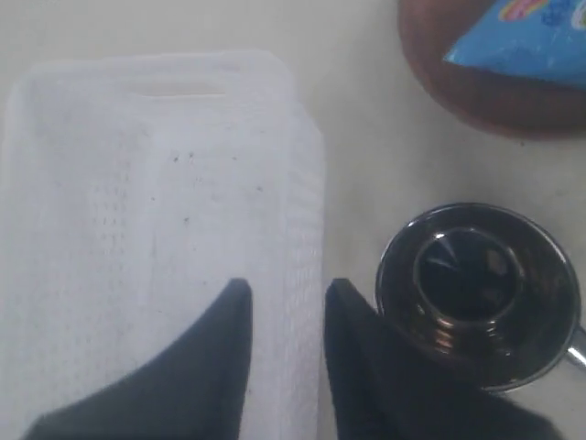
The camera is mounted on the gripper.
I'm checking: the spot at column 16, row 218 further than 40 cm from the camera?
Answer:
No
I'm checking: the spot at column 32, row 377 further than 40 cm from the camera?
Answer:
No
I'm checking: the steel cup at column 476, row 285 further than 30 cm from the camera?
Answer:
No
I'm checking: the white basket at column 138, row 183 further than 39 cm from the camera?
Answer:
No
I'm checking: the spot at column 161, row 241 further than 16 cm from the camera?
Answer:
Yes
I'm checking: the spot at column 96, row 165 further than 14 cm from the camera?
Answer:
Yes
